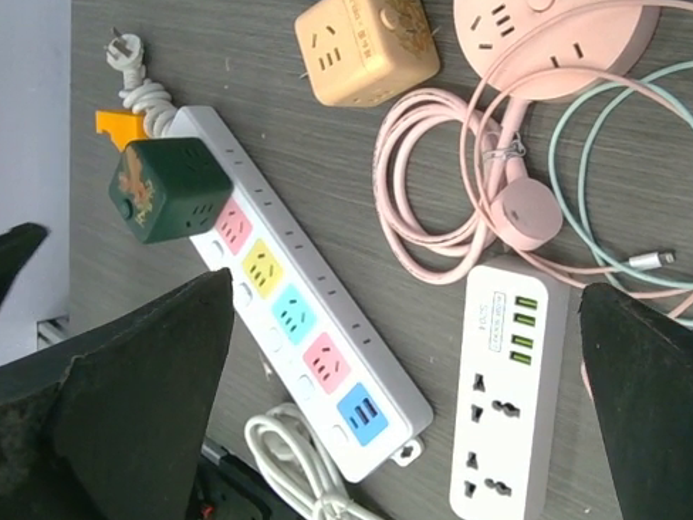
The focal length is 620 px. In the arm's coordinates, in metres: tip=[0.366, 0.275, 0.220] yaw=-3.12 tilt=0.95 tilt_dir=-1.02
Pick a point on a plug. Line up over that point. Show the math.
Plug: at (168, 189)
Where the gripper would land: (641, 223)
Error right in the picture: about -0.280 m
Error up in the picture: about 0.012 m
Picture right, in the arm's axes = (cos(yaw), sin(yaw)) = (cos(-3.12), sin(-3.12)) = (-1.000, -0.022)
Picture up, in the arm's axes = (-sin(yaw), cos(yaw)) = (0.022, -1.000)
Move = error right * picture right + error up * picture up = -0.280 * (-1.000, -0.022) + 0.012 * (0.022, -1.000) = (0.280, -0.006) m
Target = tip + move = (0.366, 0.275) + (0.280, -0.006) = (0.646, 0.269) m
Distance to move = sqrt(0.280^2 + (-0.006)^2) = 0.280 m
Lined up before the move (within 0.02 m)? 0.280 >= 0.02, so no
